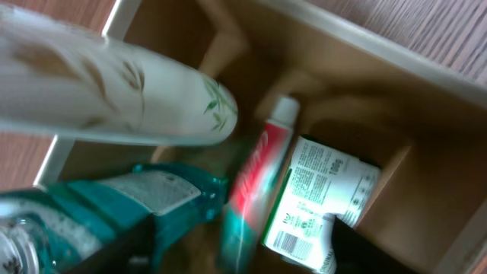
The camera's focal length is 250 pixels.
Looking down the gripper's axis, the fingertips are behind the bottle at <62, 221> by 1 cm.
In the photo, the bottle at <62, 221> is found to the left of the gripper.
